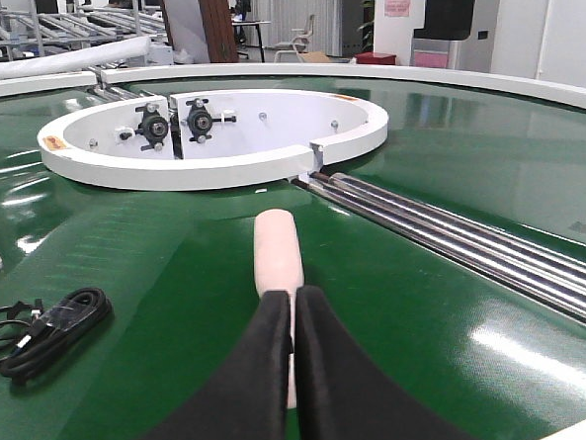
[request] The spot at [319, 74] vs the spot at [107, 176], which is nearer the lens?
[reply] the spot at [107, 176]
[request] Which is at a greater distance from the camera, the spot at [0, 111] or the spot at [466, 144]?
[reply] the spot at [0, 111]
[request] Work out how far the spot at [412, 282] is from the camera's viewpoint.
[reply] 18.4 inches
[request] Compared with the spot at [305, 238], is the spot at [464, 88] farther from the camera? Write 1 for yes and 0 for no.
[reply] 1
